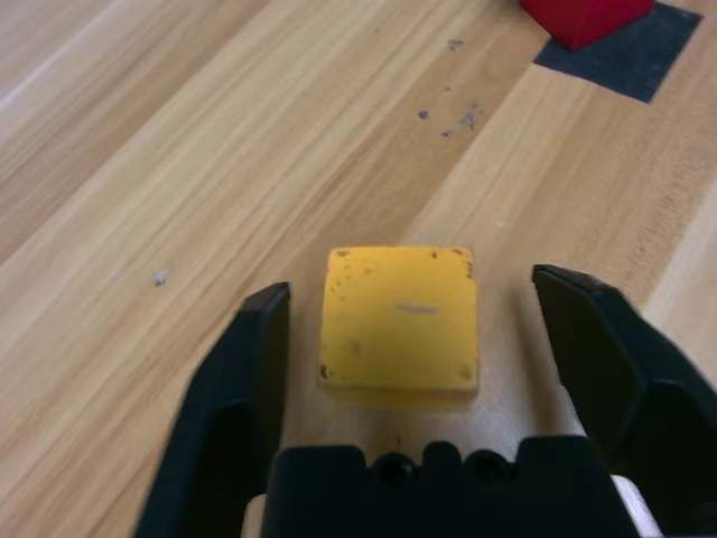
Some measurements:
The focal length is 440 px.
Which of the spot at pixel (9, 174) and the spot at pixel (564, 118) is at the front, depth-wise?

spot at pixel (564, 118)

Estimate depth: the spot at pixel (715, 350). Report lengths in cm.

13.4

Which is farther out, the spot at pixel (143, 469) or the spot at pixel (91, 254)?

spot at pixel (91, 254)

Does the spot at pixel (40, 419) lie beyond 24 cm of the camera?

no

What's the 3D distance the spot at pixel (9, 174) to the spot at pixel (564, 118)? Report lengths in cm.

24.7

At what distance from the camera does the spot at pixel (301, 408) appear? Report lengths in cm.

14.4

